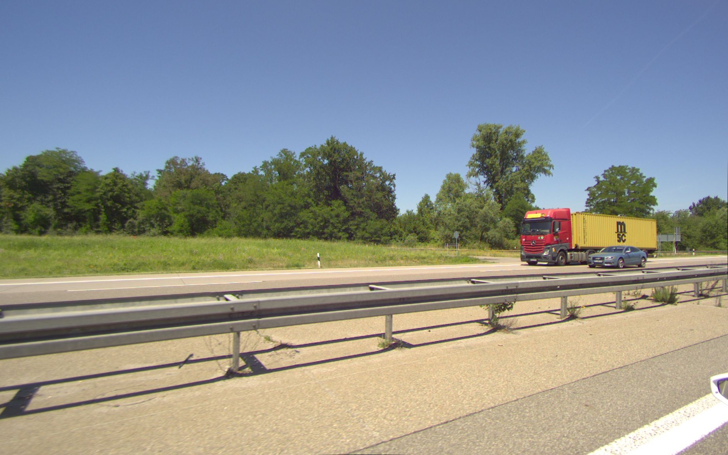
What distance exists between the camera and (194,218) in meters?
75.4

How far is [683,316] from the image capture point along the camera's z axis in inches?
276

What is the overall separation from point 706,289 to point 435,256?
952 inches

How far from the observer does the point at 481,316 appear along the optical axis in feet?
22.3

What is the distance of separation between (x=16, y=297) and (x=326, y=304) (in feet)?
32.2

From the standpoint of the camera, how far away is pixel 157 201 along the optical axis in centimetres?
7684

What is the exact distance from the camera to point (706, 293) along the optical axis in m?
9.97

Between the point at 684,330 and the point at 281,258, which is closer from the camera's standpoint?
the point at 684,330

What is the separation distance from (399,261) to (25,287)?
20.9m

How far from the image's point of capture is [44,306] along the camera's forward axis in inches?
311

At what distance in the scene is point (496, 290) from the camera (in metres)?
5.75

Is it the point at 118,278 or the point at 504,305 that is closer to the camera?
the point at 504,305

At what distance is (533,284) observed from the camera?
6193 millimetres

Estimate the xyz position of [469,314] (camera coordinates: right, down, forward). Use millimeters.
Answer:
(1888, 1499, 6887)

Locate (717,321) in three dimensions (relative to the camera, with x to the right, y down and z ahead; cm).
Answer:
(625, 157, 665)

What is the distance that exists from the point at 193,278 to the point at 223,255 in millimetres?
12615

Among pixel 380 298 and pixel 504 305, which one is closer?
pixel 380 298

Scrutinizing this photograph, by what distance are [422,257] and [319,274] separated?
18.1m

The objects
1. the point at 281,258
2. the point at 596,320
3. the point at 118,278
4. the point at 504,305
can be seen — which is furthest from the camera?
the point at 281,258

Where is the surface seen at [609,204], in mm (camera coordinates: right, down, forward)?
(47990, -4801, 73790)

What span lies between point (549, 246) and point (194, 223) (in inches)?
2739

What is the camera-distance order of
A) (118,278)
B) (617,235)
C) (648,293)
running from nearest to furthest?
(648,293), (118,278), (617,235)

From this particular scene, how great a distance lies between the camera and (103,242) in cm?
2680
